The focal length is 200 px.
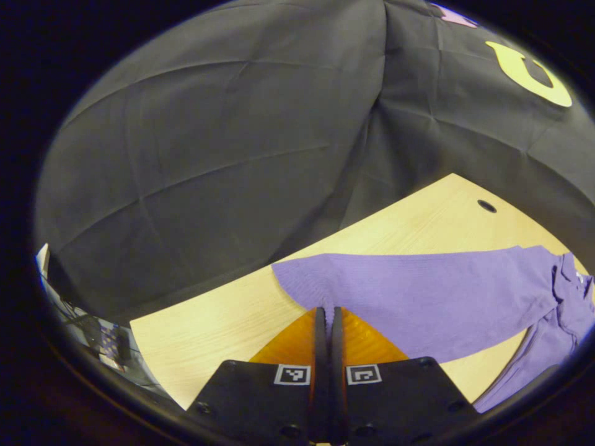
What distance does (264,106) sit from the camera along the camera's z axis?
0.55 meters

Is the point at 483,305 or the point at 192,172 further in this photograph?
the point at 192,172

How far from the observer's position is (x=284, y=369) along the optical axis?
6.1 cm

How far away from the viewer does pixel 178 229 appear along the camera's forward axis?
0.63 meters

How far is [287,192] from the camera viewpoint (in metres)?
0.80

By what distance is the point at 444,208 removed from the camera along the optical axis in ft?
1.01

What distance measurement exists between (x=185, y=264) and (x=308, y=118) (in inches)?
31.82

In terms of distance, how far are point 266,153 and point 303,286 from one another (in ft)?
1.96

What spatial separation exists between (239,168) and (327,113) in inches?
16.34

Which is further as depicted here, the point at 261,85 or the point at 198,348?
the point at 261,85

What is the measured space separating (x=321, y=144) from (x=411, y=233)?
62.9 centimetres

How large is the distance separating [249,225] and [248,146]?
35.1cm

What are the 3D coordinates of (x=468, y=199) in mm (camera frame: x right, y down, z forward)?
(413, -72, 350)

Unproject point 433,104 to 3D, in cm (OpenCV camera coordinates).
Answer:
(48.6, -52.4, 48.8)

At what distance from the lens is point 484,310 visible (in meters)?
0.12

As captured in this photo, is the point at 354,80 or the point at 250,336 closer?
the point at 250,336

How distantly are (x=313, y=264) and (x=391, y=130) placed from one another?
0.82 m

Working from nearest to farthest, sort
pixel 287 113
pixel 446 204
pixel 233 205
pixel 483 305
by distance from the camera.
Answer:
pixel 483 305 < pixel 446 204 < pixel 287 113 < pixel 233 205

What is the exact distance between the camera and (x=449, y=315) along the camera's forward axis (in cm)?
13.2

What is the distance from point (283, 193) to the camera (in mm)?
789

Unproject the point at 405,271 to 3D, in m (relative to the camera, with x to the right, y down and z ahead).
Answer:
(0.118, 0.062, 0.190)

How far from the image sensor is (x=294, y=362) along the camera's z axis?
0.07 m

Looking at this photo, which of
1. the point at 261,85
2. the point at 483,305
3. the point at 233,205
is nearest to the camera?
the point at 483,305
